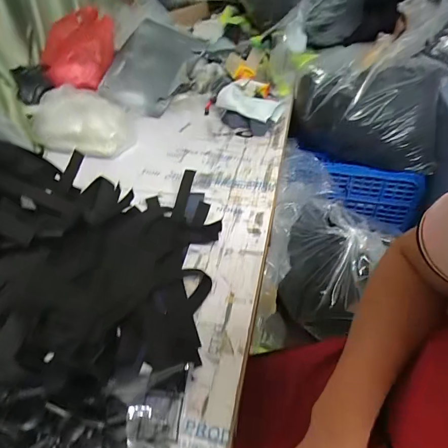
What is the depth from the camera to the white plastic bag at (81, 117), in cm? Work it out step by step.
Edge pixels: (27, 113), (134, 128)
Actual size across the view ≈ 23.7 cm
Size in pixels = sqrt((134 - 27)^2 + (128 - 113)^2) = 108 px
Focal length ≈ 340 px
Distance from the camera = focal length * actual size / size in pixels = 340 * 23.7 / 108 = 74.6 cm
